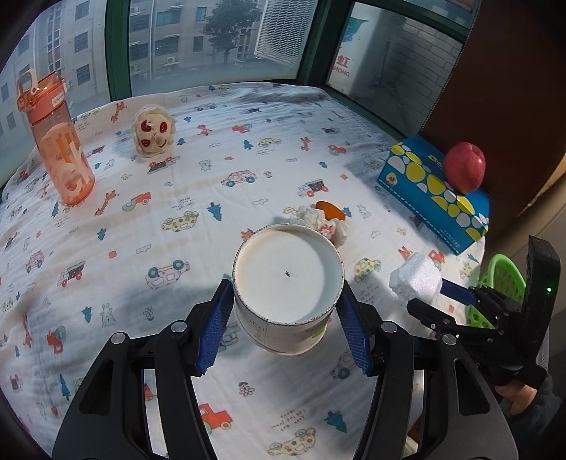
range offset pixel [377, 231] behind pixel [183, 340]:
23.9 cm
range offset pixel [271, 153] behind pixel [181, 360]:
31.3 cm
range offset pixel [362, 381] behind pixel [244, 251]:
6.9 cm
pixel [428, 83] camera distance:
74.5 cm
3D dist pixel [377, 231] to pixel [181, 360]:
30.8 cm
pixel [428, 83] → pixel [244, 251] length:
124.5 cm
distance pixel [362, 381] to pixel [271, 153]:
37.1 cm
